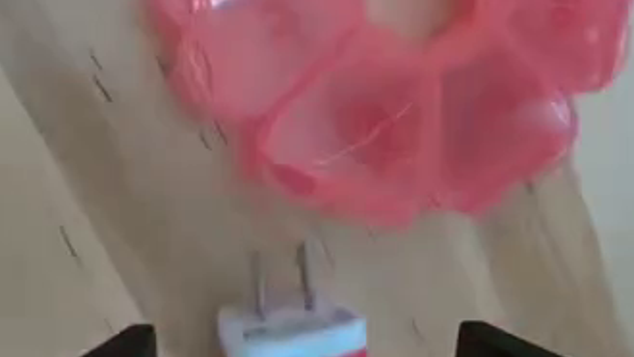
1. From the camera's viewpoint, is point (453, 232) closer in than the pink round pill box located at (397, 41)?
no
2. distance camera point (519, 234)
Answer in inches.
7.7in
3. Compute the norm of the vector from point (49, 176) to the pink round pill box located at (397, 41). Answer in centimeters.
8.9cm
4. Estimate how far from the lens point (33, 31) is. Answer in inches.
5.6in
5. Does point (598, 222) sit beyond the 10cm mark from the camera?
yes
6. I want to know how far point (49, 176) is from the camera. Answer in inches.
5.7in
